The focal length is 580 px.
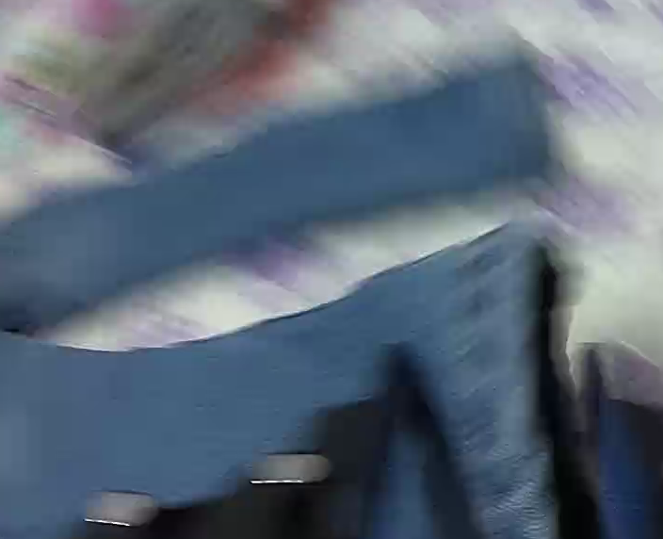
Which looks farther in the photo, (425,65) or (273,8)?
(273,8)

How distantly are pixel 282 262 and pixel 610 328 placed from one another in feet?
0.569

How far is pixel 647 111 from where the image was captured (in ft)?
0.782

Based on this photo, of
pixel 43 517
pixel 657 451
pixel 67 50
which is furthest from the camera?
pixel 67 50

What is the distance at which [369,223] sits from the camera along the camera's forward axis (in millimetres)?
292

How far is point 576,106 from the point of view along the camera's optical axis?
0.865 feet

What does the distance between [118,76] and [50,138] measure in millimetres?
238

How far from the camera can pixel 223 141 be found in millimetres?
412

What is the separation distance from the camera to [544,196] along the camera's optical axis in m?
0.243

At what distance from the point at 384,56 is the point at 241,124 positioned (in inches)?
4.60

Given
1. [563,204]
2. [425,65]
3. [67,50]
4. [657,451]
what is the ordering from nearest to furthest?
[657,451] < [563,204] < [425,65] < [67,50]

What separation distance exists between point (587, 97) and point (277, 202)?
181mm

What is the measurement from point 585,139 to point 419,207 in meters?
0.087

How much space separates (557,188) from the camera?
241 mm

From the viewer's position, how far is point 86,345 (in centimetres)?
36.4

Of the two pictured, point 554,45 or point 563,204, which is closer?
point 563,204

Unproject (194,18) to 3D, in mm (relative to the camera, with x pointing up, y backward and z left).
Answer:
(190, -420, 118)

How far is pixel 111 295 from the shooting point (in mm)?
373

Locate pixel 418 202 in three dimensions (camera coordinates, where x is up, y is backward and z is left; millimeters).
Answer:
(33, -282, -43)

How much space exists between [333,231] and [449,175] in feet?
0.217

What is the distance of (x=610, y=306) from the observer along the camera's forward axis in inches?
7.70

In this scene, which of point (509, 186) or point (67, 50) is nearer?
point (509, 186)

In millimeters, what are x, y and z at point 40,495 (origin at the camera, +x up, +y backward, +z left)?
(-132, -296, 182)
